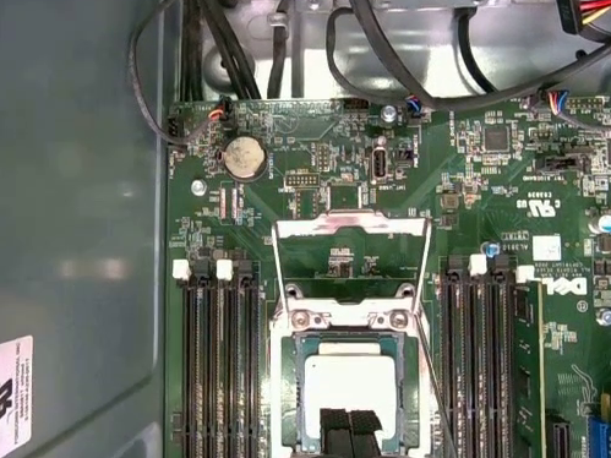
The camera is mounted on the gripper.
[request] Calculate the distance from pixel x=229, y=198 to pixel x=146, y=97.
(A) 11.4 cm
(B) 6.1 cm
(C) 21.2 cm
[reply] B
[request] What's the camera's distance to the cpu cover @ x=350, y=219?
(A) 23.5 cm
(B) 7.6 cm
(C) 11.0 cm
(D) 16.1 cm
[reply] A
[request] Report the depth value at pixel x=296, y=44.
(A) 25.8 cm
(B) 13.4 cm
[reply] A
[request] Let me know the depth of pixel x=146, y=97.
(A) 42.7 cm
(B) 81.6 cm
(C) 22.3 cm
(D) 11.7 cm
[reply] C
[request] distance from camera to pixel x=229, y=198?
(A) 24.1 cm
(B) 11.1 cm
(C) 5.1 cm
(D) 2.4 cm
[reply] A
